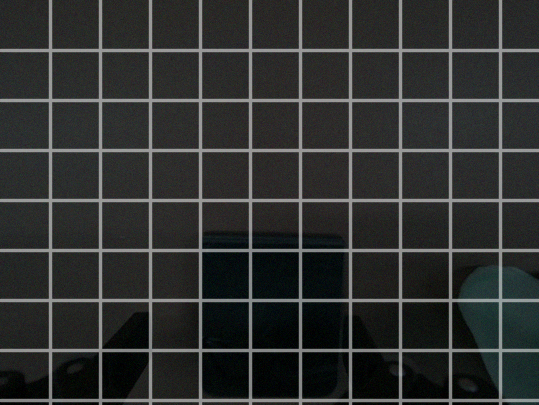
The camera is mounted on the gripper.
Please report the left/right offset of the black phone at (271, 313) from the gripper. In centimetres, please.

right by 1.1 cm

